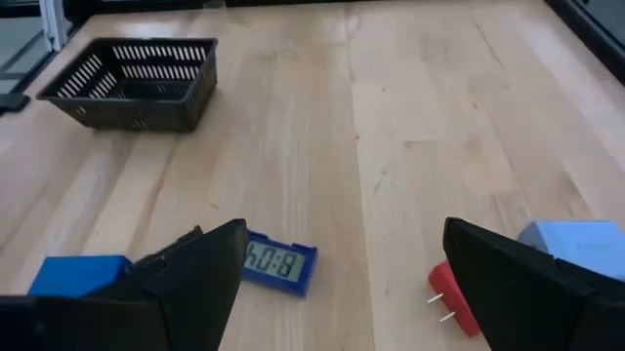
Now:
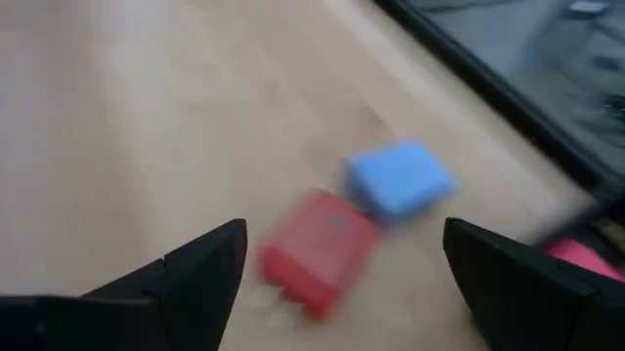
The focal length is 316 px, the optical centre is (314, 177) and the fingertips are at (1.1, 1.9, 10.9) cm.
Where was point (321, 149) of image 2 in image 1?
[507, 204]
